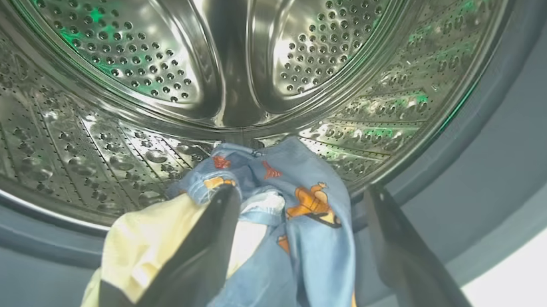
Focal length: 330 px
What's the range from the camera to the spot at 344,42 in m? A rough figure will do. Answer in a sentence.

The depth is 0.45 metres.

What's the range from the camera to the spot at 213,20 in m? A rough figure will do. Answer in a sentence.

The depth is 0.42 metres.

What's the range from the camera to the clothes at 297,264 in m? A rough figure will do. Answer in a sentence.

The depth is 0.16 metres.

